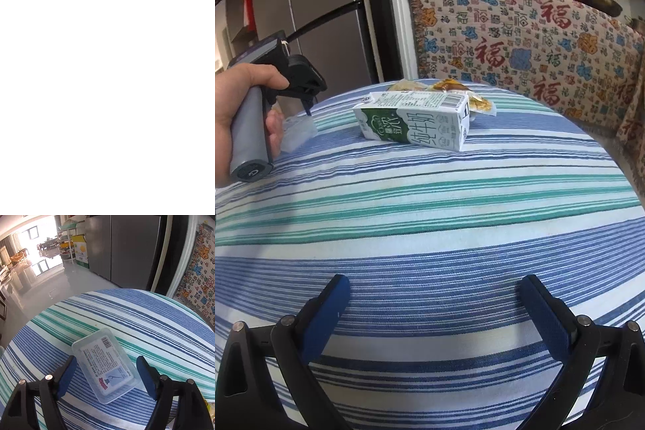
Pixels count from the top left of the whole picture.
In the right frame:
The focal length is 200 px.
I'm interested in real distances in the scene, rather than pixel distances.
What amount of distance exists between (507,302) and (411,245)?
71 millimetres

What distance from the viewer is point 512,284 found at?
0.364 ft

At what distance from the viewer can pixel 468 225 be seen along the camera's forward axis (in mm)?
141

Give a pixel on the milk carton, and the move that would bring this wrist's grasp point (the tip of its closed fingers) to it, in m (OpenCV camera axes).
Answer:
[415, 121], offset (-0.017, -0.129, 0.053)

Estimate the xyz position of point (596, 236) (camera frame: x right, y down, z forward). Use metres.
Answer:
(0.133, 0.017, 0.122)

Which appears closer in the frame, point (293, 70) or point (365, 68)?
point (293, 70)

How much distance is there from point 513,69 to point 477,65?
143mm

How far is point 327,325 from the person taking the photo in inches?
2.97

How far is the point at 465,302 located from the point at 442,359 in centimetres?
3.5

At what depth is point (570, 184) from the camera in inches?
6.26

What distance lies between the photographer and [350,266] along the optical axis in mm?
127

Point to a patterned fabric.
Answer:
(551, 56)

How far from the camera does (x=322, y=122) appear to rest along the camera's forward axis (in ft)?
0.950

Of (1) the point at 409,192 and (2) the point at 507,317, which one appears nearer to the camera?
(2) the point at 507,317

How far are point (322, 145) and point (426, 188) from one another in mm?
176

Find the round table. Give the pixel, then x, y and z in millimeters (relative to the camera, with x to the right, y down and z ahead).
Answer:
(468, 205), at (29, -7, 152)

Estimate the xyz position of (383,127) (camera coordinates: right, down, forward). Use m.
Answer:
(-0.051, -0.095, 0.205)

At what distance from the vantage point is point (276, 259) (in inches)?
5.24

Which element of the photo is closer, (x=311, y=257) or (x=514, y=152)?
(x=311, y=257)

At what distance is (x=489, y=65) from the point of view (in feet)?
2.008
